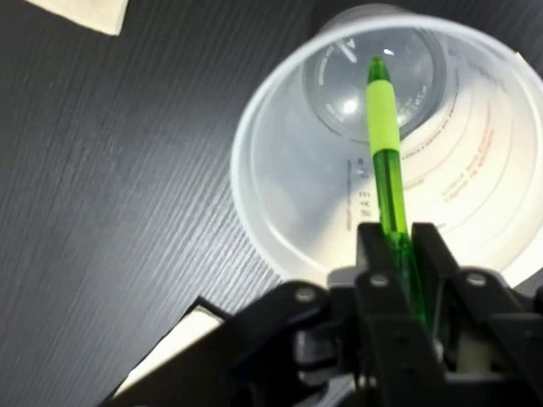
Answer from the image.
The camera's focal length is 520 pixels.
Camera distance of the dark table at (53, 156)? No need to be exact.

About 28 cm.

is the pen at (382, 113) closer than 10 cm to the camera
Write 1 for yes and 0 for no.

0

Farther one, pixel (371, 55) or pixel (423, 349)?

Pixel (371, 55).

